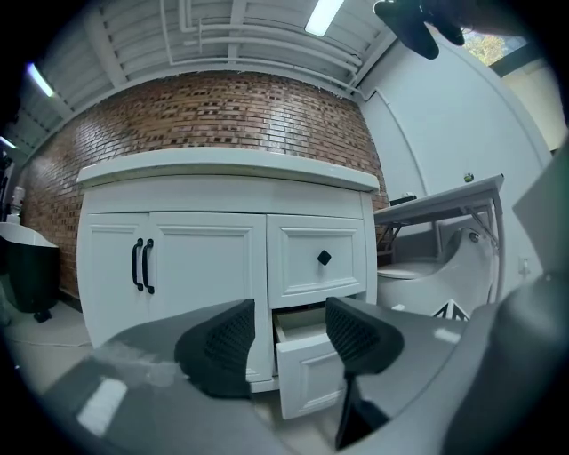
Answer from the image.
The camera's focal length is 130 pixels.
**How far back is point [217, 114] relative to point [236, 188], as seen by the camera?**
The camera's distance to point [217, 114] is greater than its distance to point [236, 188] by 0.435 metres.

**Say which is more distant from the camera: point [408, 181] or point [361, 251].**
Of point [408, 181] and point [361, 251], the one farther from the camera is point [408, 181].

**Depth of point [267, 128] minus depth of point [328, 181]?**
The depth gap between point [328, 181] and the farther point [267, 128] is 0.466 metres.

